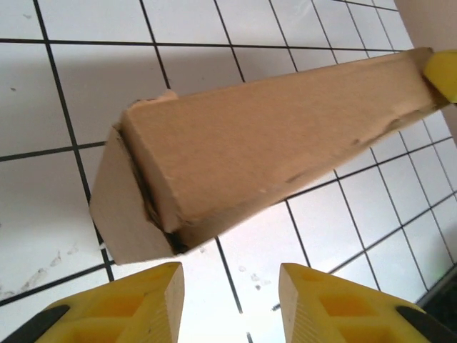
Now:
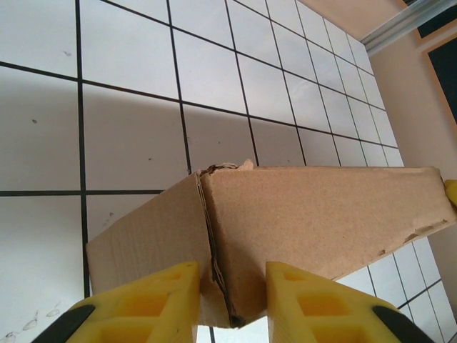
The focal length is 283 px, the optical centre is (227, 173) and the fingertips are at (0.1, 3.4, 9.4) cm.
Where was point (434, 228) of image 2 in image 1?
[422, 111]
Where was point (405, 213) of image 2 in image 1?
[382, 101]
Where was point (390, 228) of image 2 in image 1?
[363, 118]
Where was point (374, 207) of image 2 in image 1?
[340, 102]
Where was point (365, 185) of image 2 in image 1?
[325, 84]
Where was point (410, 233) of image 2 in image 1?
[391, 119]
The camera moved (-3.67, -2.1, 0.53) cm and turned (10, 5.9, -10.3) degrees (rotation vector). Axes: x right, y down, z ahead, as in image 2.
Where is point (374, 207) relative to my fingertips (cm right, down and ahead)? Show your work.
In image 1: (340, 102)
Lens distortion: small
Without the rotation = (340, 102) rotated by (-10, -5.9, 10.3) degrees = (311, 172)
Parallax in x = 311 - 374 = -63 px
Pixels from centre = 311 - 227 = 84 px
Depth = (focal length * move right - pixels from centre * move ahead) / parallax = (283 * (-3.67) - 84 * 0.53) / (-63) = (-1038.61 - 44.52) / (-63) = -1083.13 / (-63) = 17.2 cm
Right of the camera = (x - centre x) * depth / focal length = (374 - 227) * 17.2 / 283 = 8.9 cm
Down from the camera = (y - centre y) * depth / focal length = (207 - 173) * 17.2 / 283 = 2.1 cm
Offset = (right, down, depth) - fingertips = (8.9, 2.1, 17.2) - (0.1, 3.4, 9.4) = (8.8, -1.3, 7.8) cm
Is that point where the fingertips would close? no
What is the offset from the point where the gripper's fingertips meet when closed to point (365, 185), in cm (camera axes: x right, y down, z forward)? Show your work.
In image 1: (325, 84)
Lens distortion: small
Without the rotation = (325, 84) rotated by (-10, -5.9, 10.3) degrees = (300, 153)
Parallax in x = 300 - 365 = -65 px
Pixels from centre = 300 - 227 = 73 px
Depth = (focal length * move right - pixels from centre * move ahead) / parallax = (283 * (-3.67) - 73 * 0.53) / (-65) = (-1038.61 - 38.69) / (-65) = -1077.3 / (-65) = 16.6 cm
Right of the camera = (x - centre x) * depth / focal length = (365 - 227) * 16.6 / 283 = 8.1 cm
Down from the camera = (y - centre y) * depth / focal length = (185 - 173) * 16.6 / 283 = 0.7 cm
Offset = (right, down, depth) - fingertips = (8.1, 0.7, 16.6) - (0.1, 3.4, 9.4) = (8.0, -2.7, 7.2) cm
Is that point where the fingertips would close? no
